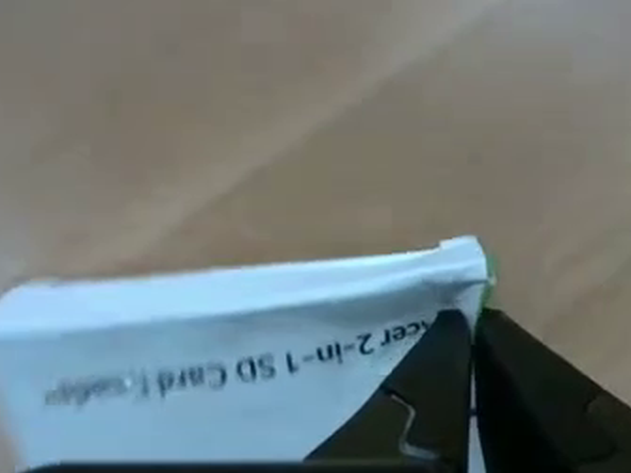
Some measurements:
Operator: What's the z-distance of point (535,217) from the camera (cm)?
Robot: 11.7 cm
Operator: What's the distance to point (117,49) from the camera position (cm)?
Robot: 10.5 cm
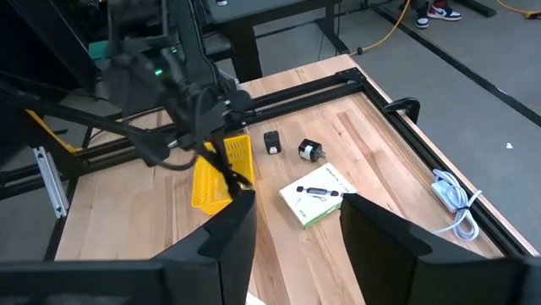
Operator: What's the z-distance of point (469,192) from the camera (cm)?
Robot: 45.3 cm
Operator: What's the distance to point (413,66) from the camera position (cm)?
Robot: 214.8 cm
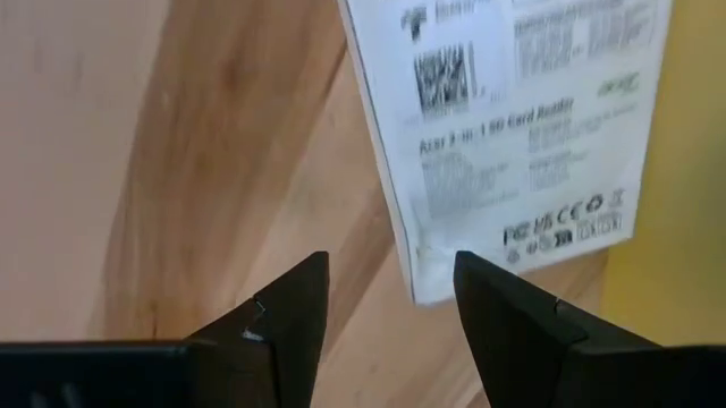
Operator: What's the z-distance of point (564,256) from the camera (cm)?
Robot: 13.4 cm
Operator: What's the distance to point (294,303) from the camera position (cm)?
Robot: 7.3 cm
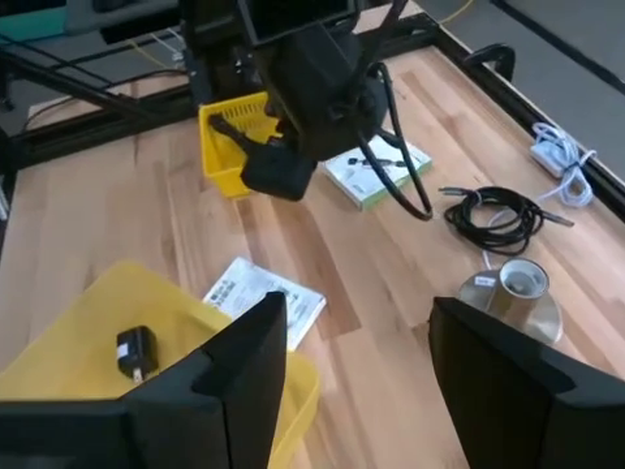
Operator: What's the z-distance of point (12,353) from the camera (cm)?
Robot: 47.5 cm
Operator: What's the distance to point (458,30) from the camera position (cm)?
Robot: 237.2 cm
